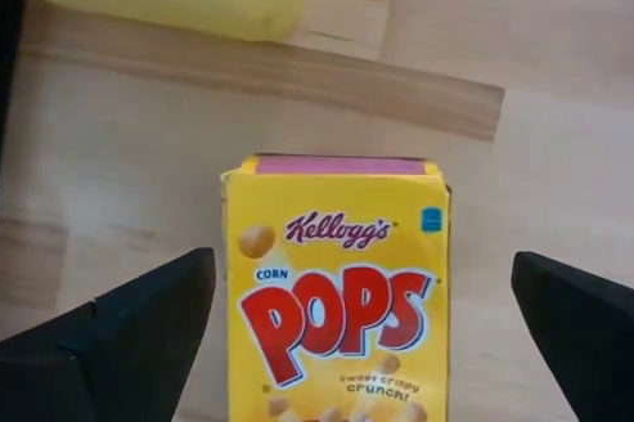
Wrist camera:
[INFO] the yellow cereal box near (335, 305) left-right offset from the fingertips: 0.3 in left
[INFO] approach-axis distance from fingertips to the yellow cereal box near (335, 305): 0.7 in
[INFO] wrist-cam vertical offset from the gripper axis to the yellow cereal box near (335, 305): 1.0 in down
